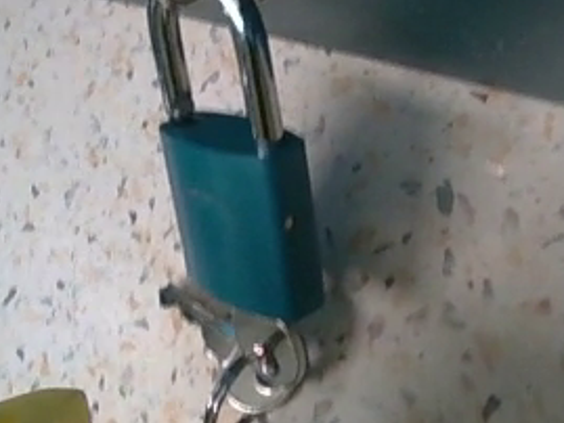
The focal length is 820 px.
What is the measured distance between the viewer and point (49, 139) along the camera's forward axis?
177 millimetres

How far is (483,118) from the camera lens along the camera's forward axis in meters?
0.118

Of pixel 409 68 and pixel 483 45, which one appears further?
pixel 409 68

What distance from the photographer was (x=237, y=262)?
0.364 ft

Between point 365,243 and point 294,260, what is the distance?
21 millimetres

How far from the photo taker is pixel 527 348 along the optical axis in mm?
108

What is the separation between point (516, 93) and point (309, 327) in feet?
0.155

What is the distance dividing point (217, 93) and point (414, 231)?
0.050m

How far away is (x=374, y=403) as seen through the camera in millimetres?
119

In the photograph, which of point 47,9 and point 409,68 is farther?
point 47,9

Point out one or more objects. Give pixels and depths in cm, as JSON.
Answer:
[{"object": "key", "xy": [256, 369], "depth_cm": 12.5}, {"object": "padlock", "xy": [242, 223], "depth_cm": 10.7}]

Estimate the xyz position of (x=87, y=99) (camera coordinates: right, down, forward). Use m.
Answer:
(-0.041, -0.024, 0.172)

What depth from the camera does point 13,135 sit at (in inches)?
7.28

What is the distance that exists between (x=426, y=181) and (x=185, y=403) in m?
0.055

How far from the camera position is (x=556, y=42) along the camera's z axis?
0.089 metres

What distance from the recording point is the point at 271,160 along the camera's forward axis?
10.2 centimetres

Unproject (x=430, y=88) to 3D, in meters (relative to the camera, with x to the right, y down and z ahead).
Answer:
(0.023, -0.019, 0.125)

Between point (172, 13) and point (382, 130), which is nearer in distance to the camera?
point (172, 13)
